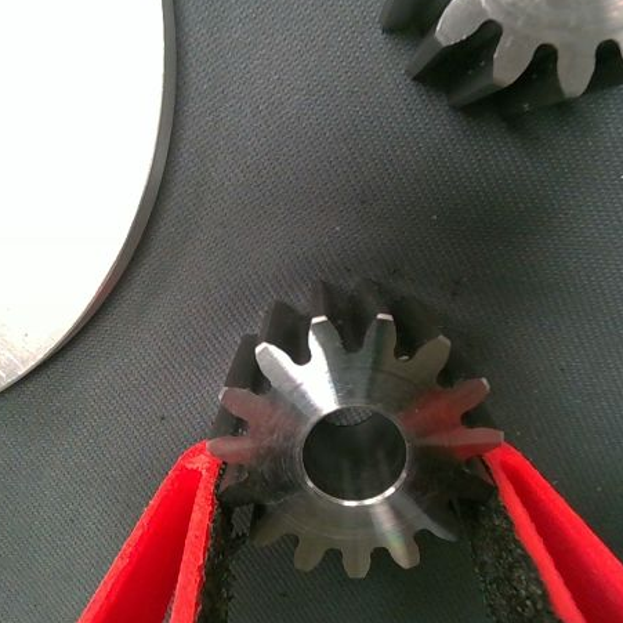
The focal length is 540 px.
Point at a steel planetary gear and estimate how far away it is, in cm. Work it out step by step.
Location: (351, 452)
Edge pixels: (262, 333), (429, 531)
Span in the image = sqrt((429 - 262)^2 + (531 - 333)^2) = 259 px
Physical span: about 3.8 cm
Depth = focal length * physical span / span in the image = 540 * 3.8 / 259 = 7.9 cm
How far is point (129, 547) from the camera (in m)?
0.07
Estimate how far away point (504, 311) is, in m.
0.10
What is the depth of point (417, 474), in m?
0.07
